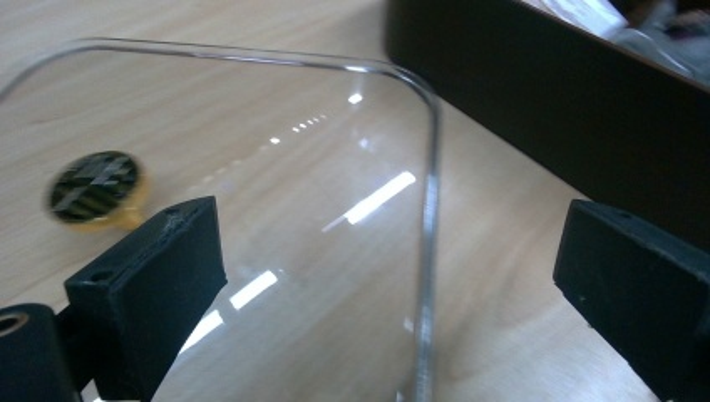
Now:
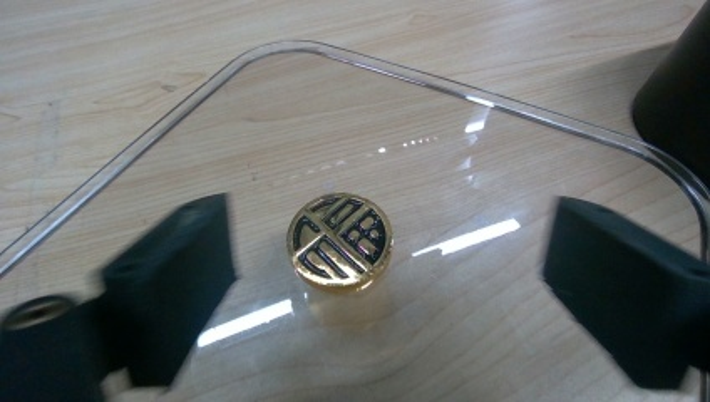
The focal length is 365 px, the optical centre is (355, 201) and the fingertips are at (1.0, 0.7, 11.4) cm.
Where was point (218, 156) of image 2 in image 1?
[8, 162]
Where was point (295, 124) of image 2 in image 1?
[87, 116]
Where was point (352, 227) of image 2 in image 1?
[107, 177]
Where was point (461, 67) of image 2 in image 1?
[241, 35]
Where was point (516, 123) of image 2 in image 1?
[285, 71]
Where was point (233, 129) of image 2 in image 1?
[22, 134]
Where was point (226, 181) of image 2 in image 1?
[19, 181]
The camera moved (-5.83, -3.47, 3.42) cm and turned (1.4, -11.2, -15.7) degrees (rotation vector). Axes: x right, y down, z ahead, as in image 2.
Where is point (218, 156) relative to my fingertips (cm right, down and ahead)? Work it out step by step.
Match in image 1: (8, 162)
Lens distortion: small
Without the rotation = (8, 162) rotated by (-1.4, 11.2, 15.7) degrees = (142, 105)
Parallax in x = 142 − 218 = -76 px
Pixels from centre = 142 − 355 = -213 px
Depth = (focal length × move right − pixels from centre × move ahead) / parallax = (365 × (-5.83) − (-213) × 3.42) / (-76) = (-2127.95 − (-728.46)) / (-76) = -1399.49 / (-76) = 18.4 cm
Right of the camera = (x − centre x) × depth / focal length = (218 − 355) × 18.4 / 365 = -6.9 cm
Down from the camera = (y − centre y) × depth / focal length = (156 − 201) × 18.4 / 365 = -2.3 cm
Offset = (right, down, depth) − fingertips = (-6.9, -2.3, 18.4) − (1.0, 0.7, 11.4) = (-7.9, -3.0, 7.0) cm
Would the fingertips close on that exact spot? no
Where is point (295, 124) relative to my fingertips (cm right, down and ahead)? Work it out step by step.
Match in image 1: (87, 116)
Lens distortion: small
Without the rotation = (87, 116) rotated by (-1.4, 11.2, 15.7) degrees = (212, 81)
Parallax in x = 212 − 295 = -83 px
Pixels from centre = 212 − 355 = -143 px
Depth = (focal length × move right − pixels from centre × move ahead) / parallax = (365 × (-5.83) − (-143) × 3.42) / (-83) = (-2127.95 − (-489.06)) / (-83) = -1638.89 / (-83) = 19.7 cm
Right of the camera = (x − centre x) × depth / focal length = (295 − 355) × 19.7 / 365 = -3.2 cm
Down from the camera = (y − centre y) × depth / focal length = (124 − 201) × 19.7 / 365 = -4.2 cm
Offset = (right, down, depth) − fingertips = (-3.2, -4.2, 19.7) − (1.0, 0.7, 11.4) = (-4.2, -4.9, 8.3) cm
Would the fingertips close on that exact spot? no
